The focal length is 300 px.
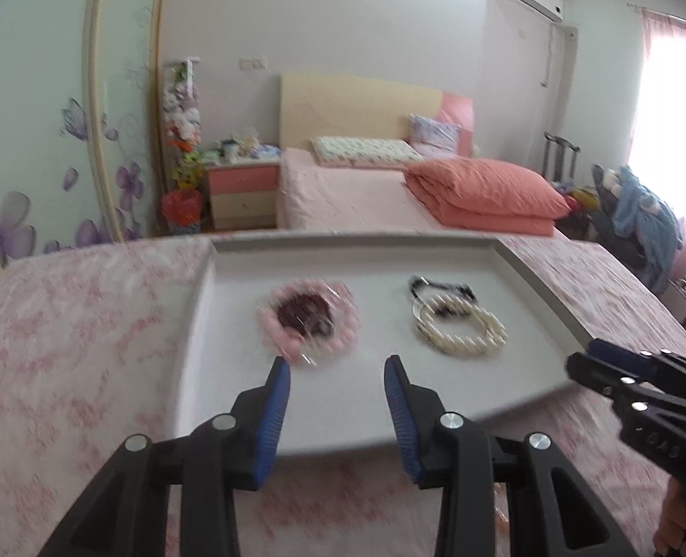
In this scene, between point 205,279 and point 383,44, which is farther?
point 383,44

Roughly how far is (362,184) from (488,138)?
1644 mm

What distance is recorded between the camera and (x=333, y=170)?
1.63 m

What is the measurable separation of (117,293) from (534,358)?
40.7 cm

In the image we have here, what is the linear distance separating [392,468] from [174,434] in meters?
0.12

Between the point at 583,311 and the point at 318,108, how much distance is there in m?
2.01

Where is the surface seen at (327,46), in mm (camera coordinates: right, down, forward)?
(-99, -1605, 1631)

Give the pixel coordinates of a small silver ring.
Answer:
(326,328)

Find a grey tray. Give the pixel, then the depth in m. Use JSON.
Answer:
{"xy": [530, 284], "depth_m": 0.283}

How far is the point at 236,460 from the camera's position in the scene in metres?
0.06

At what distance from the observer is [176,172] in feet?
5.65

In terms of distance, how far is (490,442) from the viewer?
6.5 cm

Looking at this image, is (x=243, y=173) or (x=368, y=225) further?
(x=243, y=173)

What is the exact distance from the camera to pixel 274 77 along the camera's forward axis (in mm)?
1695

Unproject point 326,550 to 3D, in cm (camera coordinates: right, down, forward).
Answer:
(-0.7, 13.6, 10.6)

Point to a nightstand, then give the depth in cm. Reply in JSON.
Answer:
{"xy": [240, 191], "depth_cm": 177.0}

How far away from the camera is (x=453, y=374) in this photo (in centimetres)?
20.9

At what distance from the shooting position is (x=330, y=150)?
1.66 metres

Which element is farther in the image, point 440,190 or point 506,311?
point 440,190

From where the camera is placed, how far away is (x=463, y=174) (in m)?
1.12

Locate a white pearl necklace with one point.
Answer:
(460, 331)
